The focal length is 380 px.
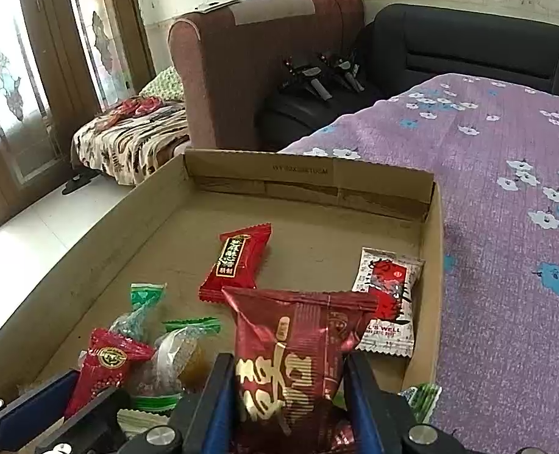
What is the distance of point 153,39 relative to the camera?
286.4cm

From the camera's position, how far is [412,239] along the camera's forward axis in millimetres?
243

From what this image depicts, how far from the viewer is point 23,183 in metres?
2.377

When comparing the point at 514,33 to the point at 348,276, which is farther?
the point at 514,33

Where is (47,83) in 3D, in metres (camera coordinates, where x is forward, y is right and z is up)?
(2.339, -1.785, 1.150)

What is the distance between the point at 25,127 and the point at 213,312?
296.8 centimetres

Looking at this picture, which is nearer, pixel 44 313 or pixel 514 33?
pixel 44 313

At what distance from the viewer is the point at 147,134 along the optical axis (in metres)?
1.748

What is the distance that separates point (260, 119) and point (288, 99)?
5.31 inches

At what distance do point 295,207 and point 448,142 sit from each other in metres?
0.194

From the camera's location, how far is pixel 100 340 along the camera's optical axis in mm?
158

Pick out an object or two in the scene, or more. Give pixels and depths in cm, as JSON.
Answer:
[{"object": "dark red foil snack bag", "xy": [294, 365], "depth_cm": 9.9}]

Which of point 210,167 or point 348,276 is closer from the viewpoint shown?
point 348,276

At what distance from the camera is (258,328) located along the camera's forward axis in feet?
0.365

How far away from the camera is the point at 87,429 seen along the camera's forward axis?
0.365 ft

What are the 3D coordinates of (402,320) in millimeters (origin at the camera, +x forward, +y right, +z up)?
(175, 61, -46)

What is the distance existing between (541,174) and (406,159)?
0.136 m

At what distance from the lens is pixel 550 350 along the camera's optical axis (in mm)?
154
